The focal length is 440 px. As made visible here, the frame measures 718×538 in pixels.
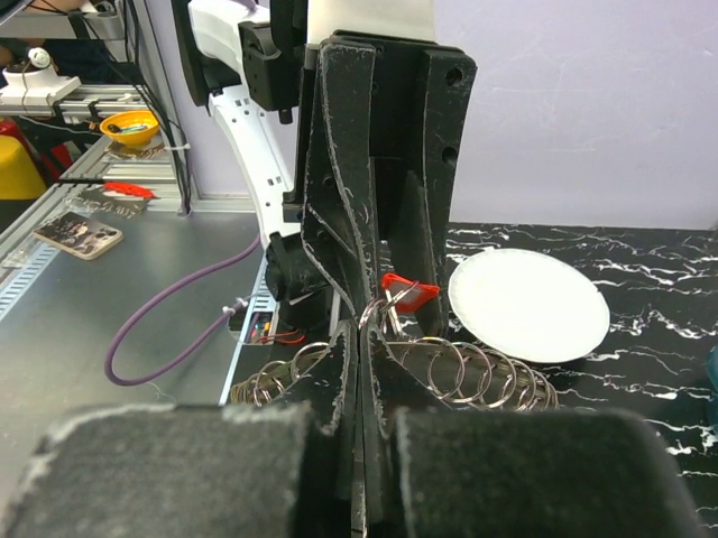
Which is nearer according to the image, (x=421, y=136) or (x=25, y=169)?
(x=421, y=136)

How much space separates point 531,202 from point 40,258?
0.846 meters

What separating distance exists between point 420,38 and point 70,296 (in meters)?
0.646

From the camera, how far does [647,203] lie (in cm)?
81.1

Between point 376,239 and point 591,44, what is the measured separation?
64.8 cm

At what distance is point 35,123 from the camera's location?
1.338 meters

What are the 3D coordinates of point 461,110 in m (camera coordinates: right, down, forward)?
(0.042, -0.070, 0.189)

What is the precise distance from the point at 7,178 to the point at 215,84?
1931 millimetres

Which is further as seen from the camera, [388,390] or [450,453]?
[388,390]

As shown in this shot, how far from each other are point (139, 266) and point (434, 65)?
0.631 m

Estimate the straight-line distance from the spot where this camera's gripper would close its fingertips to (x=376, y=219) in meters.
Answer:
0.056

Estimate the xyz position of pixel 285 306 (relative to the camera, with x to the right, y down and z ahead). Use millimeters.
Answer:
(-97, 41, 548)

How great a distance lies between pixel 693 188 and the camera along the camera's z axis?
787 mm

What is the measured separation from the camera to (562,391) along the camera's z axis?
1.723 ft

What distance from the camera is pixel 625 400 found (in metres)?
0.517

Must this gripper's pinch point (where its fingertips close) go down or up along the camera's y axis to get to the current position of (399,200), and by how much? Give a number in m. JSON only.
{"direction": "up", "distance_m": 0.054}

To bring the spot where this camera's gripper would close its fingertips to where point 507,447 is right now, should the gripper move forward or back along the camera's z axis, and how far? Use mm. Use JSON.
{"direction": "back", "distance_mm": 117}

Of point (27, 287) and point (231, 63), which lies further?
point (27, 287)

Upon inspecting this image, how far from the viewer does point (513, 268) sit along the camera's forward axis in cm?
64.8

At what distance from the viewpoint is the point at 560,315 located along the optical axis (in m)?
0.596

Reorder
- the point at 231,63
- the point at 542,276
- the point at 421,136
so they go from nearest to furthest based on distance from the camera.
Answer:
the point at 421,136
the point at 231,63
the point at 542,276

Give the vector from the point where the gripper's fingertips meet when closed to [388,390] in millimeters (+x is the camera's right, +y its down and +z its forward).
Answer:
(7, 4, -61)

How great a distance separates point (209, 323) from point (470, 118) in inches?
20.43

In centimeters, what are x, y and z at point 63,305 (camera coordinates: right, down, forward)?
(-42.7, 4.5, 61.9)

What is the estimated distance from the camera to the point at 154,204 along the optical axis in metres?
0.810

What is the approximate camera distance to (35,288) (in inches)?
25.35

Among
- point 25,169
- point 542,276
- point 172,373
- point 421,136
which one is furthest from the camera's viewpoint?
point 25,169
